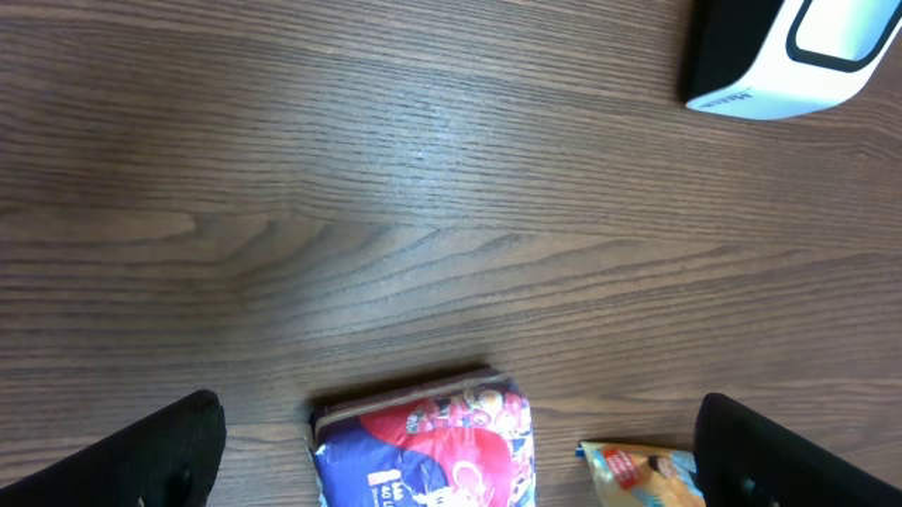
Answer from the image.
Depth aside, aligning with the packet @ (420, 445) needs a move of 16mm to the left and 124mm down.
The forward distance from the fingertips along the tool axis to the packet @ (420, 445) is 101mm.
